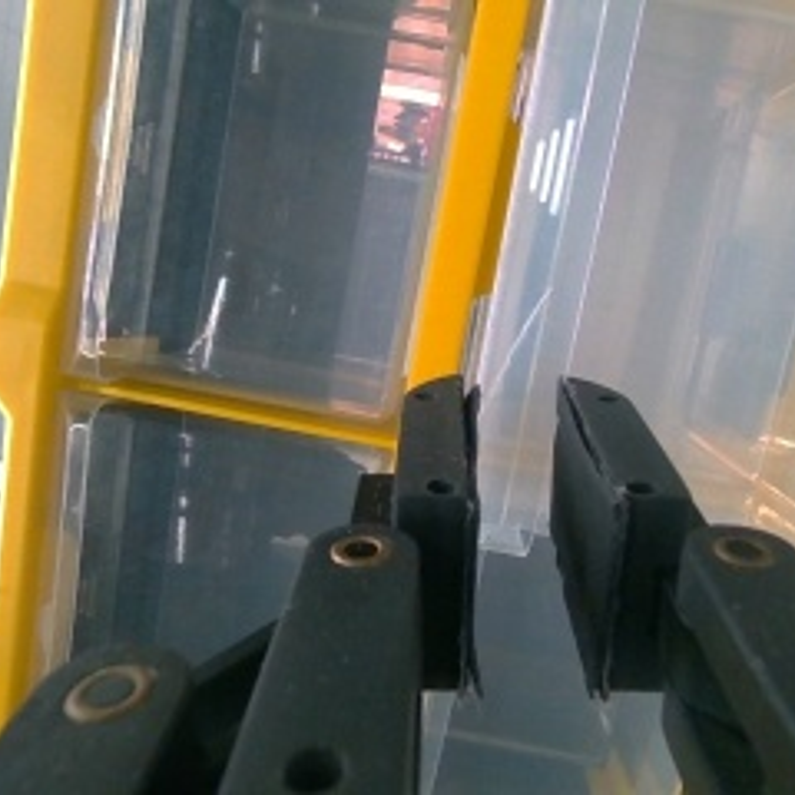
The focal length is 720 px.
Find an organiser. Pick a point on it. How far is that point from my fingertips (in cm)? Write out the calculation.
Where the fingertips would meet: at (504, 439), depth: about 11.2 cm
Organiser: at (273, 104), depth: about 17.7 cm
Forward = object depth - fingertip depth = 17.7 - 11.2 = 6.5 cm
Right of the fingertips: about -5.1 cm
Down from the fingertips: about -7.9 cm
Straight-line distance = sqrt(forward^2 + right^2 + down^2) = sqrt(6.5^2 + (-5.1)^2 + (-7.9)^2) = 11.4 cm
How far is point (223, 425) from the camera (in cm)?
18.3
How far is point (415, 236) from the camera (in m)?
0.179
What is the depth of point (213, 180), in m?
0.179
